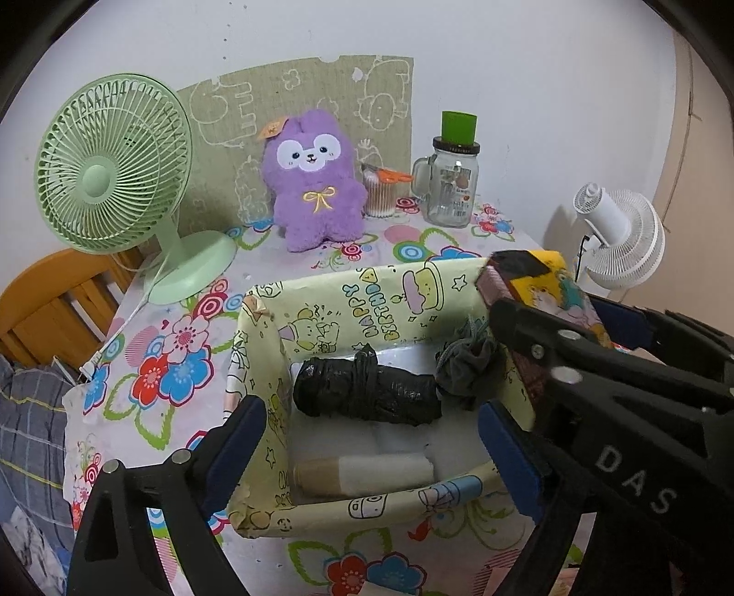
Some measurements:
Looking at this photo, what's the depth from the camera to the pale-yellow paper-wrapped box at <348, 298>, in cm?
It's roughly 20.2 centimetres from the lens.

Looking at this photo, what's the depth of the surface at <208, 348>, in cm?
Depth: 27.4 centimetres.

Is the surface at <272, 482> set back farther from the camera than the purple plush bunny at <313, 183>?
no

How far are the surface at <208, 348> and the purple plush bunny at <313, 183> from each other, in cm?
About 24.6 centimetres, straight-line.

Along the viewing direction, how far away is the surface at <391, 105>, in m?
The depth is 0.375 metres.

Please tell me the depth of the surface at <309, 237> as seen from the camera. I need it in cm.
It's 37.1 centimetres away.

